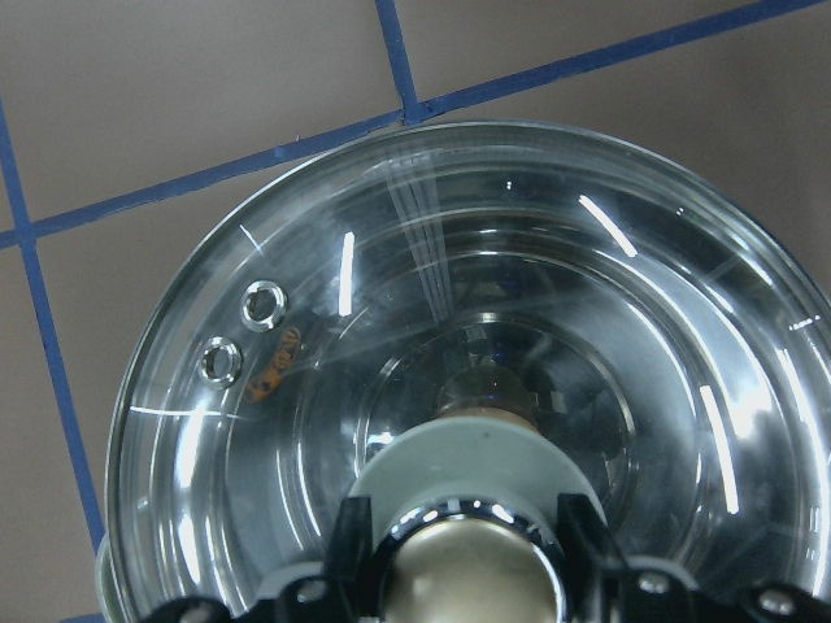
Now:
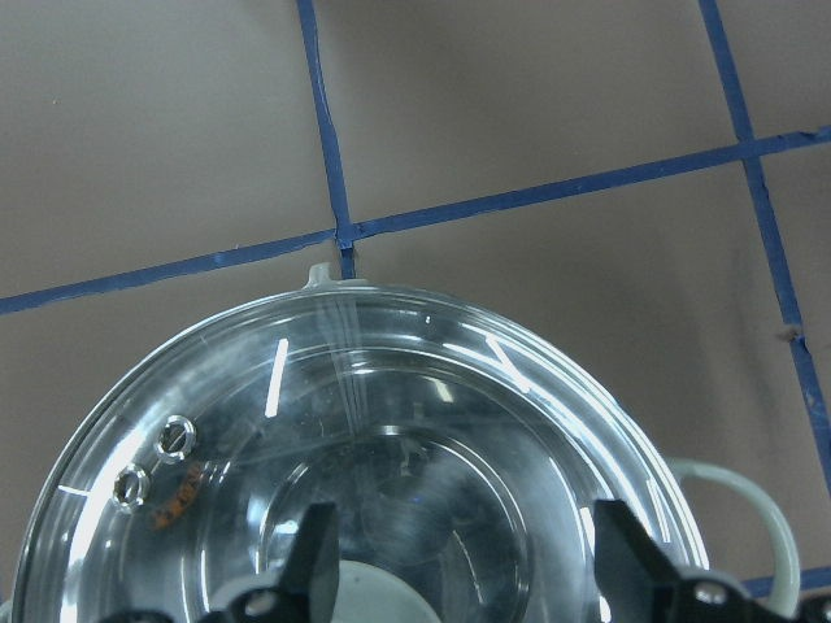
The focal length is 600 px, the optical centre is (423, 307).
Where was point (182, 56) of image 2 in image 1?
out of view
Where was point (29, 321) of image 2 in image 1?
[89, 236]
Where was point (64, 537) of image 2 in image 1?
[176, 433]
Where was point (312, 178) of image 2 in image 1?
[371, 55]
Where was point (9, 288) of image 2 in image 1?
[64, 204]
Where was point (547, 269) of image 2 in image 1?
[639, 134]
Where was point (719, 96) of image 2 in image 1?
out of view
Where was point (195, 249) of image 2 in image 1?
[253, 145]
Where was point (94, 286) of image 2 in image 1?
[151, 194]
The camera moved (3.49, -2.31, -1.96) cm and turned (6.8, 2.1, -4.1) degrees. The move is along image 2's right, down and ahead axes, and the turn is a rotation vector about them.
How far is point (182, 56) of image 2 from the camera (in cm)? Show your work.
Match in image 1: out of view, so can't triangulate
Depth by eye ≈ 38.2 cm
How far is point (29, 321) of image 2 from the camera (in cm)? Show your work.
Match in image 1: (89, 236)
Lens distortion: small
Without the rotation = (89, 236) rotated by (-6.8, -2.1, 4.1) degrees = (66, 282)
Shift in y = 282 - 321 = -39 px
Pixels from centre = 282 - 307 = -25 px
Depth = (focal length × move down - pixels from centre × move ahead) / shift = (600 × (-2.31) - (-25) × (-1.96)) / (-39) = (-1386 - 49) / (-39) = -1435 / (-39) = 36.8 cm
